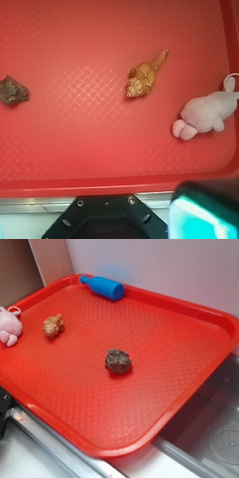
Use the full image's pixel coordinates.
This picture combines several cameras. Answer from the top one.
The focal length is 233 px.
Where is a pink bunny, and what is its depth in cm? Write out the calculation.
Position in the image: (209, 109)
Edges: (197, 98), (223, 122)
Size in the image = √((223 - 197)² + (122 - 98)²) = 35 px
Real size ≈ 4.1 cm
Distance = focal length · real size / size in the image = 233 · 4.1 / 35 = 27.3 cm
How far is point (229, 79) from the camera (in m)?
0.282
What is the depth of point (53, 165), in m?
0.284
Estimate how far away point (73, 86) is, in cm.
29.0
